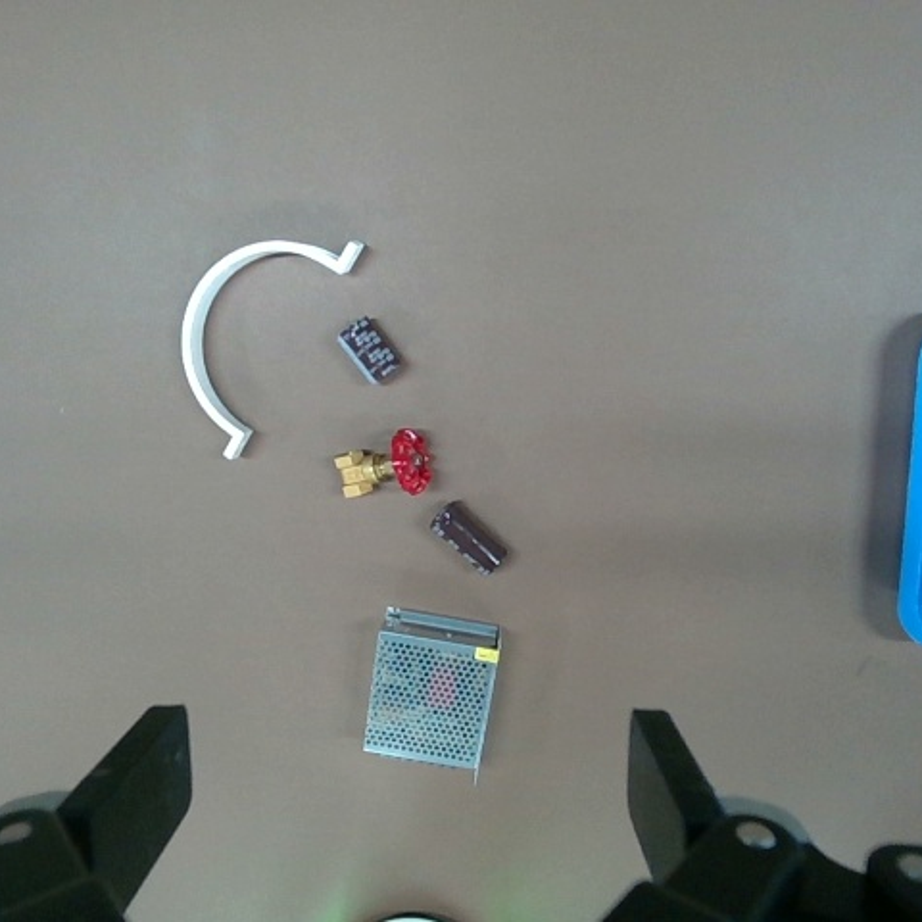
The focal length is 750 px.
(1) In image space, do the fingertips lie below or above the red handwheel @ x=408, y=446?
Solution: below
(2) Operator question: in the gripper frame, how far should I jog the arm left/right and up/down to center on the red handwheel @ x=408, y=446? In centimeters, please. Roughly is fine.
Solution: 3 to the left, 4 up
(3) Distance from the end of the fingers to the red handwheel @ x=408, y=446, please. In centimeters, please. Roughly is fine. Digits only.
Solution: 41
